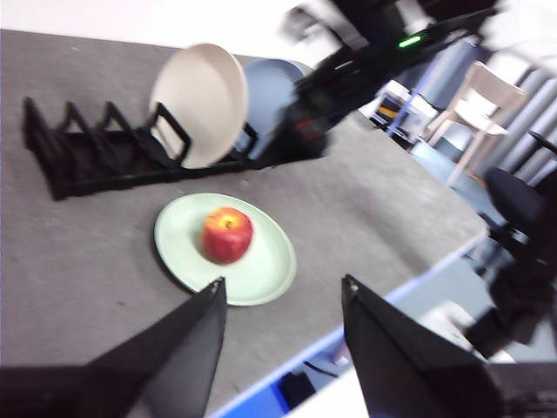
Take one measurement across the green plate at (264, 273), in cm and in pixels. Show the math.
Physical size ≈ 20.6 cm
Edges: (155, 223), (294, 273)
Apparent size = sqrt((294 - 155)^2 + (273 - 223)^2) = 148 px
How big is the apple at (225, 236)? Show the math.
Physical size ≈ 7.5 cm
Edges: (220, 263), (232, 208)
Apparent size = sqrt((232 - 220)^2 + (263 - 208)^2) = 56 px
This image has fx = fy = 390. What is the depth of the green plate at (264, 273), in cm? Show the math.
Depth = focal length * physical size / apparent size = 390 * 20.6 / 148 = 54.3 cm
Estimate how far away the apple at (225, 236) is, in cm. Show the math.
Depth = focal length * physical size / apparent size = 390 * 7.5 / 56 = 52.2 cm
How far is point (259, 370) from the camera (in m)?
0.46
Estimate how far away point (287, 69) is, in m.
0.74
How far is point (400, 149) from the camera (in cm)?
113.3
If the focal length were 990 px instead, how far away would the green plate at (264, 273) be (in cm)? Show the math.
Depth = focal length * physical size / apparent size = 990 * 20.6 / 148 = 137.8 cm
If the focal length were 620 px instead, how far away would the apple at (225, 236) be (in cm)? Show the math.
Depth = focal length * physical size / apparent size = 620 * 7.5 / 56 = 83.0 cm
